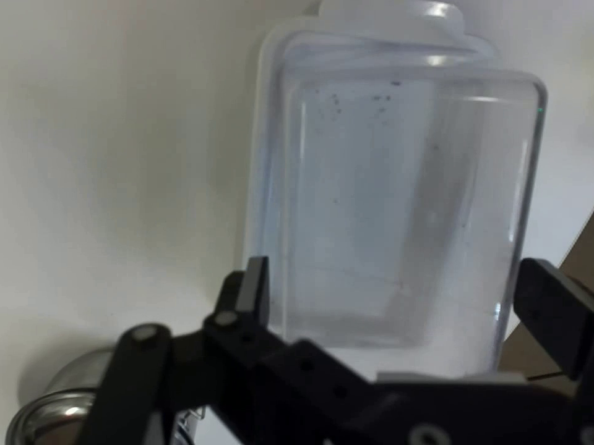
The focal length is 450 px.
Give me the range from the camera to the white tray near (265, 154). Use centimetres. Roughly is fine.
Around 21 cm.

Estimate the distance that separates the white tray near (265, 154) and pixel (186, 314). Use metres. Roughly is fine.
Around 0.10 m.

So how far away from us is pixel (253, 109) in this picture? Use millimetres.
Around 207 mm.

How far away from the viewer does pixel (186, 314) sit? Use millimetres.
Around 249 mm.

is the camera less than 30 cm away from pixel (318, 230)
Yes.

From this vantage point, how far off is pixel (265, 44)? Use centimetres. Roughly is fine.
Around 19 cm.

